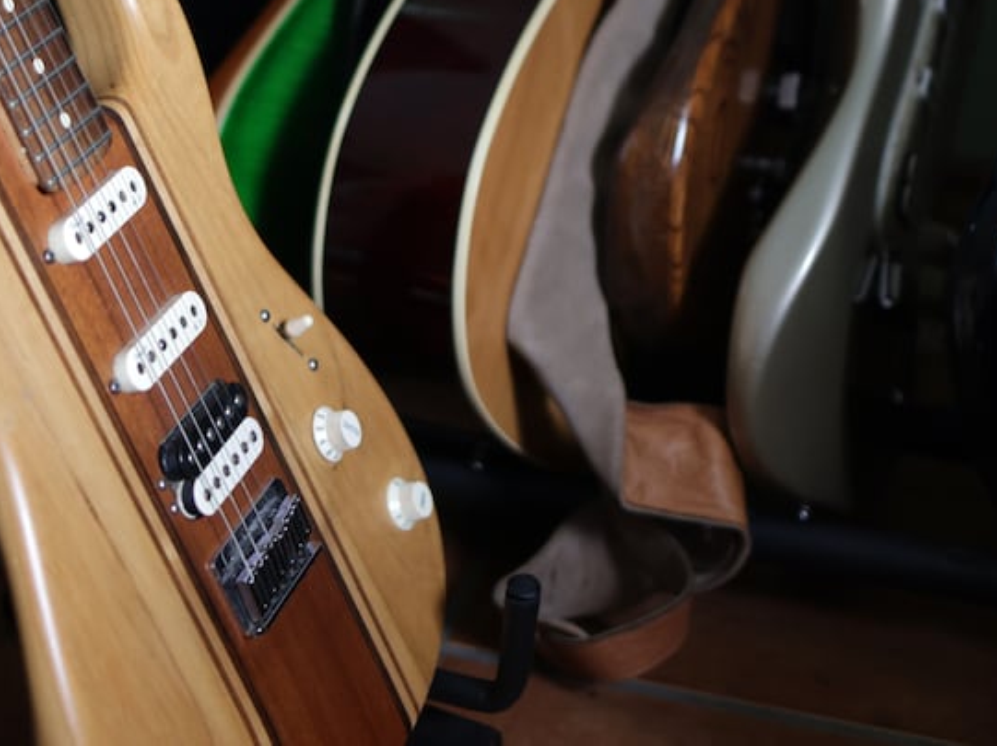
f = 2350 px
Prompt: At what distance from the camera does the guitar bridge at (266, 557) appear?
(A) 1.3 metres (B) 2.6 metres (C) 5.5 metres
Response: A

